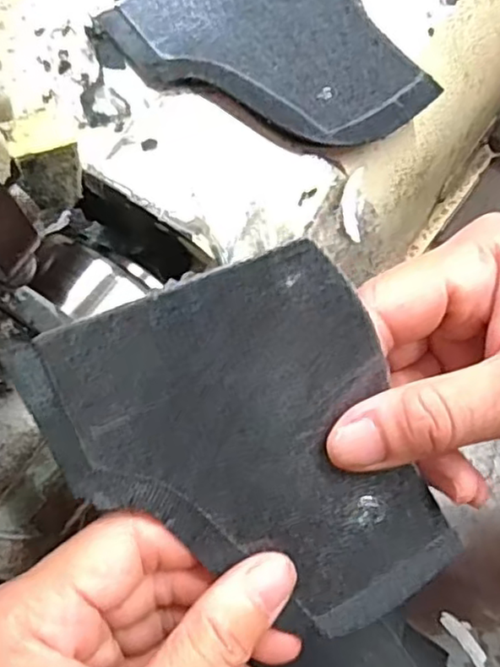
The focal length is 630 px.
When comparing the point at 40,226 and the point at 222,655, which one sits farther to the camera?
the point at 40,226

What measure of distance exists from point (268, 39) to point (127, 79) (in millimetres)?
58

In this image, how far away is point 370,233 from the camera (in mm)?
258

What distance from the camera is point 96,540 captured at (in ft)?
0.530

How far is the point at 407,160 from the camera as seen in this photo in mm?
280

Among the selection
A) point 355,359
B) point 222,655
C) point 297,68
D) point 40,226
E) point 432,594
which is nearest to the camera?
point 222,655

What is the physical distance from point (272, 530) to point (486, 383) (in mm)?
70

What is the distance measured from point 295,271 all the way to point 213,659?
3.92 inches

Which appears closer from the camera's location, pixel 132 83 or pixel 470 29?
pixel 132 83

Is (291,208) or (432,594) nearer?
(291,208)

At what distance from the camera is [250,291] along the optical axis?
0.166 meters

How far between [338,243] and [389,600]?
13.3cm

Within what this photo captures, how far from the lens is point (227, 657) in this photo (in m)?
0.149

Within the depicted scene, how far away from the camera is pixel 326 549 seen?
0.176 m

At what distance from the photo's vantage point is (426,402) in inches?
6.40

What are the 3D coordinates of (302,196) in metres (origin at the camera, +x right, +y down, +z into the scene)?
(0.020, -0.052, 0.246)

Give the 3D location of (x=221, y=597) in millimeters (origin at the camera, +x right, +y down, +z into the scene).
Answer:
(-7, 68, 157)

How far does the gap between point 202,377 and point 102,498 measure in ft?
0.137

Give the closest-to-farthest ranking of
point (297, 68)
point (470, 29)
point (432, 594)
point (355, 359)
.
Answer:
1. point (355, 359)
2. point (297, 68)
3. point (470, 29)
4. point (432, 594)

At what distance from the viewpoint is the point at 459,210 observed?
39.5cm

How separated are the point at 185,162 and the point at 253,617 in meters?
0.168

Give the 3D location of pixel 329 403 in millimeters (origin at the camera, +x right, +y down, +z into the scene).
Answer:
(22, 20, 174)

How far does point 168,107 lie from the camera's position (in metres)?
0.256
